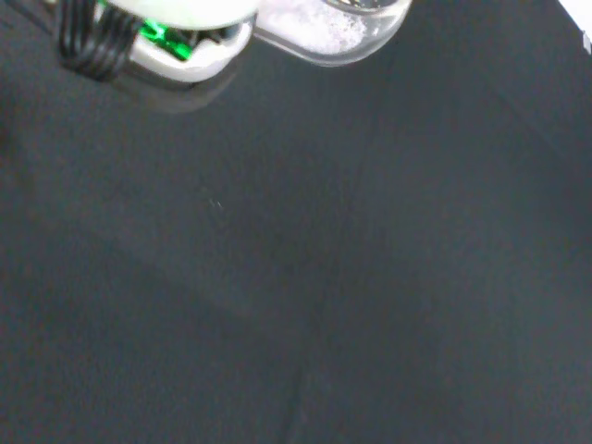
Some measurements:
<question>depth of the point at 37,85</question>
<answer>312 millimetres.</answer>
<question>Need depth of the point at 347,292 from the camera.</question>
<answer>414 millimetres.</answer>
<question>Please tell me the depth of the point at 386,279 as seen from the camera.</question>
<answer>445 millimetres.</answer>
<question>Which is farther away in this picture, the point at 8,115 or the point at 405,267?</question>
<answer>The point at 405,267.</answer>
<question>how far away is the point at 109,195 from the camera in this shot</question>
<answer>319 millimetres.</answer>
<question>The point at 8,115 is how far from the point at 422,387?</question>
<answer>334 millimetres.</answer>
